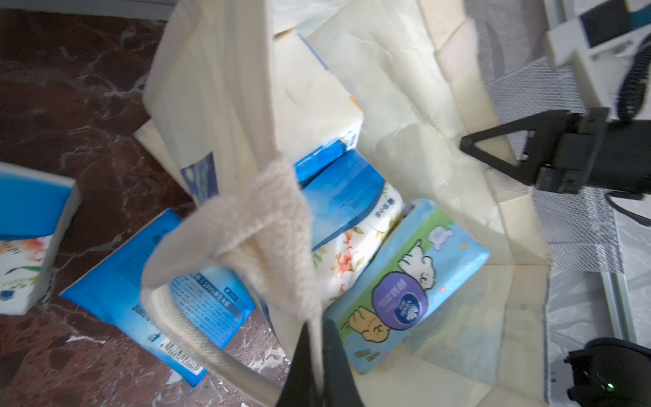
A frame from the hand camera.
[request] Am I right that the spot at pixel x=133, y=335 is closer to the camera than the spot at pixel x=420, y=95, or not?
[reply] Yes
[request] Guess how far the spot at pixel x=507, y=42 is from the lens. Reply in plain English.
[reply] Seen from the camera, the spot at pixel x=507, y=42 lies at a depth of 0.433 m.
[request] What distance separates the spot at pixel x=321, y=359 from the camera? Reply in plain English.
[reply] The distance from the camera to the spot at pixel x=321, y=359 is 0.070 m.
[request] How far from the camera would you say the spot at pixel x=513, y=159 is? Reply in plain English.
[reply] The depth at the spot at pixel x=513, y=159 is 0.240 m.
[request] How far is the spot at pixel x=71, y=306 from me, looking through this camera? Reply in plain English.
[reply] The z-distance from the camera to the spot at pixel x=71, y=306 is 0.210 m.
